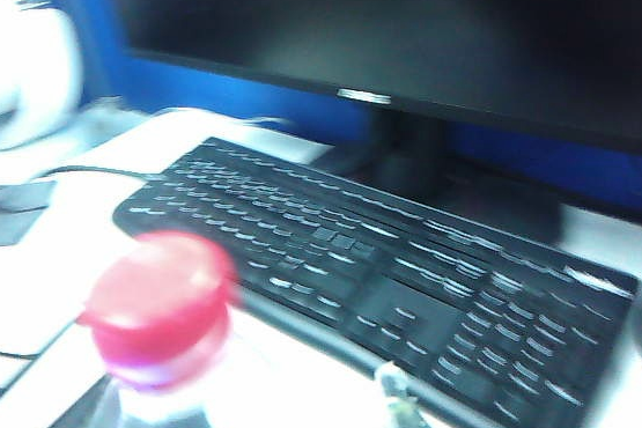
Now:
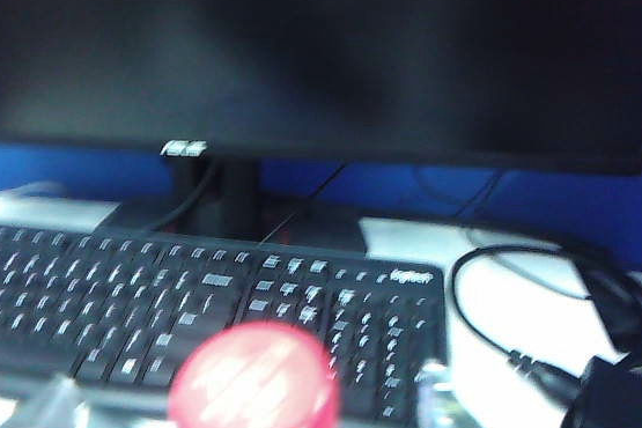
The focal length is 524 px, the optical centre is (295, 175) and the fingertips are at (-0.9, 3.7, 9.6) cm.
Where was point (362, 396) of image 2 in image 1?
[474, 382]
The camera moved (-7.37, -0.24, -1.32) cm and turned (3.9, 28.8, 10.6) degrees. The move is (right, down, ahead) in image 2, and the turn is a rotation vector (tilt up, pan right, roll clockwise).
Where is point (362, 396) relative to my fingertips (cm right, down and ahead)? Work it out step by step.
Match in image 1: (474, 382)
Lens distortion: small
With the camera's turn undone = (474, 382) rotated by (-3.9, -28.8, -10.6) degrees = (243, 400)
Parallax in x = 243 - 362 = -119 px
Pixels from centre = 243 - 295 = -52 px
Depth = (focal length × move right - pixels from centre × move ahead) / parallax = (524 × (-7.37) - (-52) × (-1.32)) / (-119) = (-3861.88 - 68.64) / (-119) = -3930.52 / (-119) = 33.0 cm
Right of the camera = (x - centre x) × depth / focal length = (362 - 295) × 33.0 / 524 = 4.2 cm
Down from the camera = (y - centre y) × depth / focal length = (396 - 175) × 33.0 / 524 = 13.9 cm
From the fingertips = (right, down, depth) - fingertips = (4.2, 13.9, 33.0) - (-0.9, 3.7, 9.6) = (5.1, 10.2, 23.4) cm
Between the fingers? no
